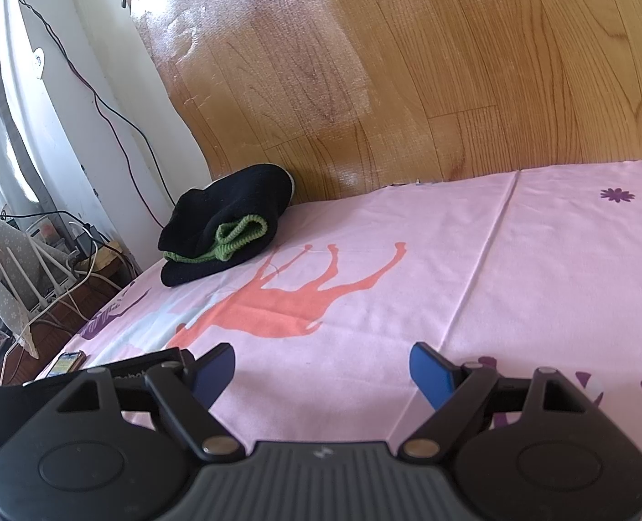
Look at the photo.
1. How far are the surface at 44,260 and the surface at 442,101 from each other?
78.5 cm.
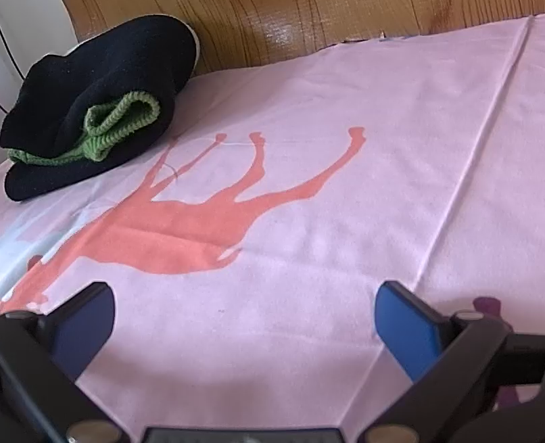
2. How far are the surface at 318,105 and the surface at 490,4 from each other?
16.2 cm.
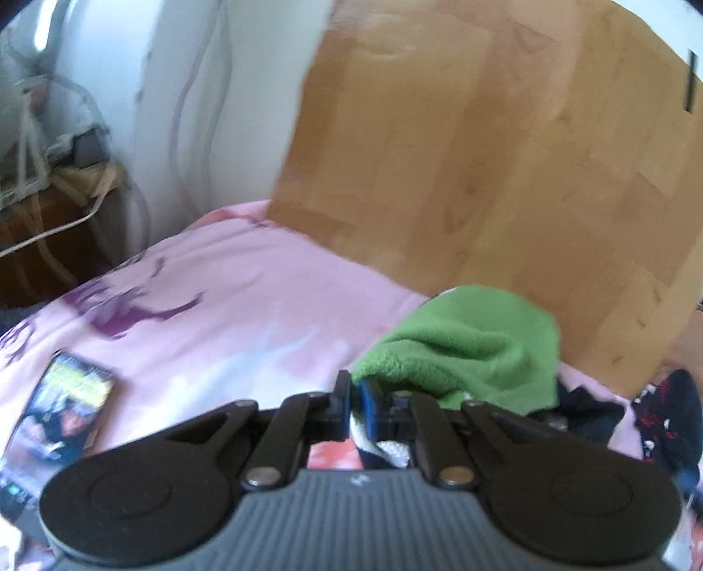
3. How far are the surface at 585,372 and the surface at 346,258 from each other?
44.1 cm.
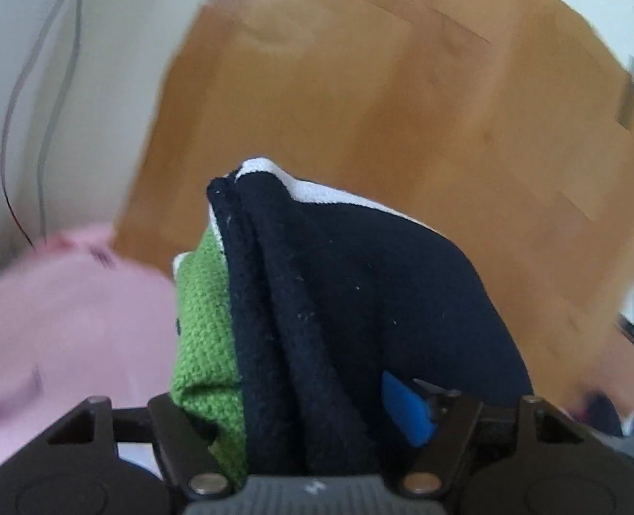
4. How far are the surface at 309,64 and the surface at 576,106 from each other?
33.8 cm.
